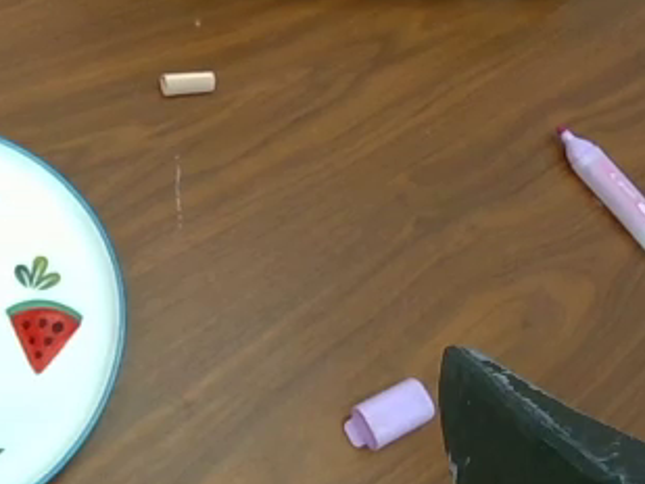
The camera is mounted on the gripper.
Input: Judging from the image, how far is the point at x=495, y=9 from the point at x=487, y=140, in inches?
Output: 4.6in.
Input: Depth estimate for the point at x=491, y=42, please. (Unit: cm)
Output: 57.4cm.
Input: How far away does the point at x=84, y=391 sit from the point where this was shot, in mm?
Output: 370mm.
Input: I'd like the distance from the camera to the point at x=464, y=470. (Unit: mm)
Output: 137mm.
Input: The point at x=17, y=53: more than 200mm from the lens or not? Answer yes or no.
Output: Yes.
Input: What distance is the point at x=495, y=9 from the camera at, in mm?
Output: 590mm.
